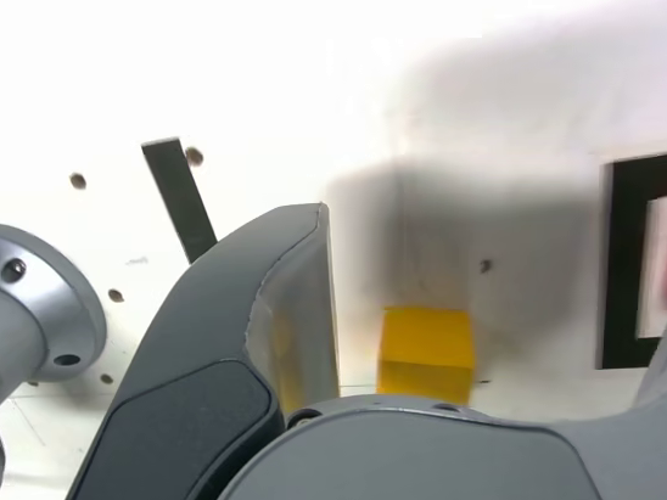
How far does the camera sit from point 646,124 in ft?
0.582

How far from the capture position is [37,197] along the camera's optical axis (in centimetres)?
23.5

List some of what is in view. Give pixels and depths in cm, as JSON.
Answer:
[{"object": "yellow cube", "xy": [426, 352], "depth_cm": 20.4}]

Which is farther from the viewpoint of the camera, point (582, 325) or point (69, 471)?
point (69, 471)

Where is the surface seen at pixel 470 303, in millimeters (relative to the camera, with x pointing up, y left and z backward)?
(-25, -65, -226)

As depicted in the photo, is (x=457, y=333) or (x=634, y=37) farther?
(x=457, y=333)

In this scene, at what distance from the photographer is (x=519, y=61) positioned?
17.4 cm

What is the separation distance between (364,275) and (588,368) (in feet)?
0.391

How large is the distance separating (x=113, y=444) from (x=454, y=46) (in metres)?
0.167

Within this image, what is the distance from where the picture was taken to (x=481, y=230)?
0.681 feet

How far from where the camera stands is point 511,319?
227 mm

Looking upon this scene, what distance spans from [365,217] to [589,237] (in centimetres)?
9.5

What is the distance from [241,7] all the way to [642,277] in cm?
20.0

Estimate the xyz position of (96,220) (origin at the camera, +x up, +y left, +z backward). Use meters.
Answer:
(0.015, 0.120, -0.237)

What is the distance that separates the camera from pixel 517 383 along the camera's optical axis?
0.245 meters

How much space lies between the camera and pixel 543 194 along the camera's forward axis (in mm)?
196

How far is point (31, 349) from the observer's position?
9.60 inches

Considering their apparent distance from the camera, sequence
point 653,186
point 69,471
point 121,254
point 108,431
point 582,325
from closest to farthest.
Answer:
point 108,431, point 653,186, point 582,325, point 121,254, point 69,471
